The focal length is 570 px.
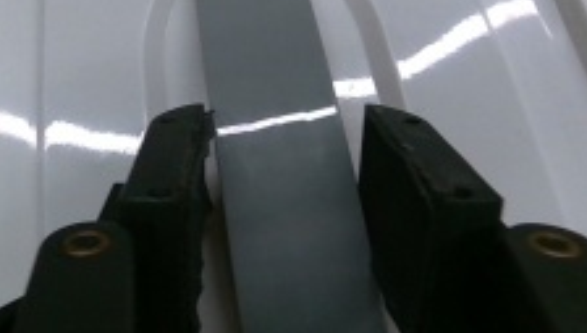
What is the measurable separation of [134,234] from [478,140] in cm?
8.6

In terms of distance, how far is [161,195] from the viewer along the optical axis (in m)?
0.074

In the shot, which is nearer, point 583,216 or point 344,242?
point 344,242

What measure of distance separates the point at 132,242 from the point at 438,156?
44 mm

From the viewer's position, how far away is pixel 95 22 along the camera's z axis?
13.7 cm

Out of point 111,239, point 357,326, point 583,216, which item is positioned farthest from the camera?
point 583,216

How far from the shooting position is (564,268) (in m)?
0.068

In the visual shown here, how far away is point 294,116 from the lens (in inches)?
4.10

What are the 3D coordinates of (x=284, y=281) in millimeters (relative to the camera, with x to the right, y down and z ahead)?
(-2, 19, 95)

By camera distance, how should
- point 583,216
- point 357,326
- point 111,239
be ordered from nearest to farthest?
point 111,239 → point 357,326 → point 583,216

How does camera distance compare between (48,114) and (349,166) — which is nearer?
(349,166)

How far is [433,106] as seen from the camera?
0.439 ft

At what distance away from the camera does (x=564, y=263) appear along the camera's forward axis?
6.9cm

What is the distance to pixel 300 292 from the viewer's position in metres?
0.095

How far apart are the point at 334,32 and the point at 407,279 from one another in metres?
0.074

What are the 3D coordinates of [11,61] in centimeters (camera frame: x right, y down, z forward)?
(-7.0, -2.6, 13.3)

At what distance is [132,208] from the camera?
0.237 feet

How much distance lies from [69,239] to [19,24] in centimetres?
9.2

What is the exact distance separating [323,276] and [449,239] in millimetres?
27

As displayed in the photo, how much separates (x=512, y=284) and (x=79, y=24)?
11.5 cm

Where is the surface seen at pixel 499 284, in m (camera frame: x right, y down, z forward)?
(0.024, 0.014, 0.072)

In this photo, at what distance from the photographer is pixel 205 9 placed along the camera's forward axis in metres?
0.129

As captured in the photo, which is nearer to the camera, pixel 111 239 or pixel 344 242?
pixel 111 239
